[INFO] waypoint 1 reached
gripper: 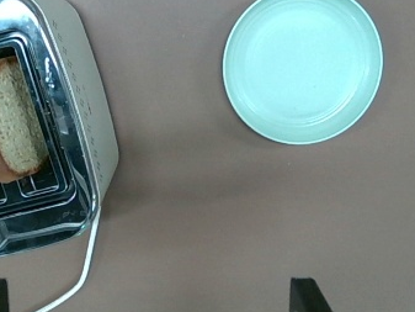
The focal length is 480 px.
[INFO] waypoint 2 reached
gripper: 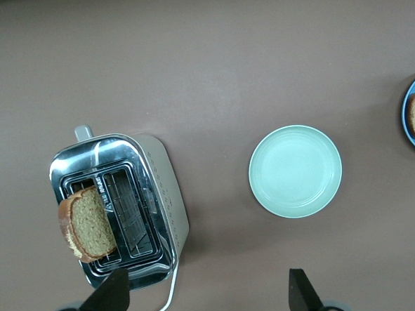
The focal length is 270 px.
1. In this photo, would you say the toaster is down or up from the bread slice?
up
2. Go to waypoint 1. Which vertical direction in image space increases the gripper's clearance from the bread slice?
down
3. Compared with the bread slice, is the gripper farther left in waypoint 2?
no
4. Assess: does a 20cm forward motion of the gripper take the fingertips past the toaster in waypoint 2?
no
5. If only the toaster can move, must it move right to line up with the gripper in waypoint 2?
yes
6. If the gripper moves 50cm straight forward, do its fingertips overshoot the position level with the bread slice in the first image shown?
yes
